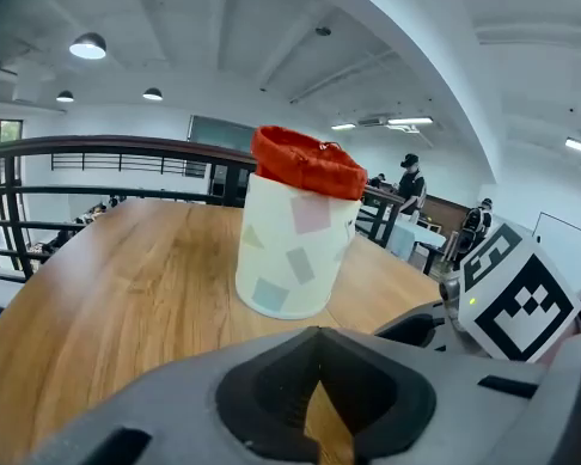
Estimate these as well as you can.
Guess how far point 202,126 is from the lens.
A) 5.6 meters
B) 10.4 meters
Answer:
A)
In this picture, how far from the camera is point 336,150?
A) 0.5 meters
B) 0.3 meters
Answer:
B)
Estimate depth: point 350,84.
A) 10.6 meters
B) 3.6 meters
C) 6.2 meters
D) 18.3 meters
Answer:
B)
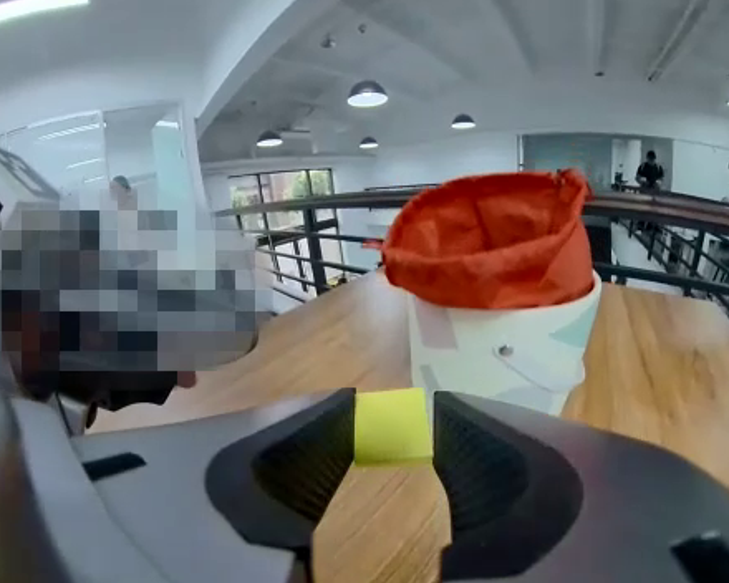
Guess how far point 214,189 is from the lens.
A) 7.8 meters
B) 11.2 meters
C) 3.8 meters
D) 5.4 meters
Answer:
D)
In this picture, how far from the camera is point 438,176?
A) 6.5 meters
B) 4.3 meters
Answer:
A)
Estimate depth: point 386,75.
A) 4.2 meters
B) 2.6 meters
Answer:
A)
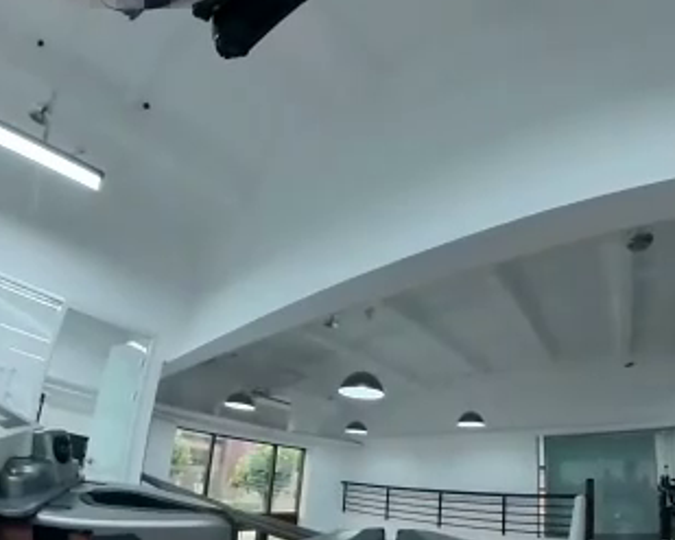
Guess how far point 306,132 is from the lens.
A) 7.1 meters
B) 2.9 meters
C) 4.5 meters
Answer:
B)
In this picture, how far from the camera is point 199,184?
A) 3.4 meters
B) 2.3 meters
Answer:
A)
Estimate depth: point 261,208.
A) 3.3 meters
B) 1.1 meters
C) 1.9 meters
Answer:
A)
